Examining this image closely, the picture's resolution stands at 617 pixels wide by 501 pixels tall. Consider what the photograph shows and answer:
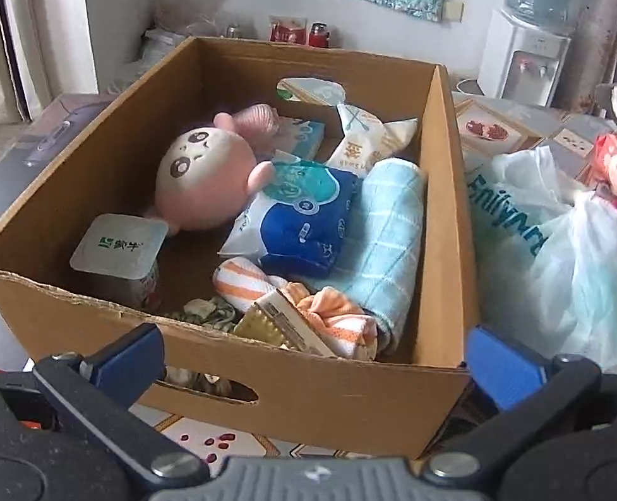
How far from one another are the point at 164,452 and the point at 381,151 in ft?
1.444

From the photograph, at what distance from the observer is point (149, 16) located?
5.802 ft

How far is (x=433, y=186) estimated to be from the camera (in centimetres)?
38.7

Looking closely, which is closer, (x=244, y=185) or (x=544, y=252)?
(x=544, y=252)

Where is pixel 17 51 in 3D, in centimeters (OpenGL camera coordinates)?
(-102.1, 67.5, -132.8)

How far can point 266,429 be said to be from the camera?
0.934ft

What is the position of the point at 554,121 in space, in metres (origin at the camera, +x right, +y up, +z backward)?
(0.397, 0.204, -0.676)

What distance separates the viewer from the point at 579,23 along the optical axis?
1.539 metres

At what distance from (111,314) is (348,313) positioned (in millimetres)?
159

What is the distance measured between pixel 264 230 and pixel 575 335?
24.4 cm

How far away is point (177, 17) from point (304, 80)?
5.286 feet

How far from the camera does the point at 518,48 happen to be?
1.552 meters

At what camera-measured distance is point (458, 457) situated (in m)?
0.064

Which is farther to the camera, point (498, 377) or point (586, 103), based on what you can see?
point (586, 103)

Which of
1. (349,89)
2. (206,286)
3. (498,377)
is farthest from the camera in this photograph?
(349,89)

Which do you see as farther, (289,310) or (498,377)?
(289,310)

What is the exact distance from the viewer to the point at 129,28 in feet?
5.348

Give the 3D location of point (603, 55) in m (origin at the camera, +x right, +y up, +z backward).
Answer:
(1.220, 0.790, -1.569)

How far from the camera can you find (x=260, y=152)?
47.8 centimetres

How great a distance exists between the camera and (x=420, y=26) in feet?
5.883

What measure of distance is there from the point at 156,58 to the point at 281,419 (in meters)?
1.752

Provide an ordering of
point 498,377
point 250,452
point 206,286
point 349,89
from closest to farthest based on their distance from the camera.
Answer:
point 498,377, point 250,452, point 206,286, point 349,89

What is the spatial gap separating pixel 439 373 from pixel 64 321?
0.701ft
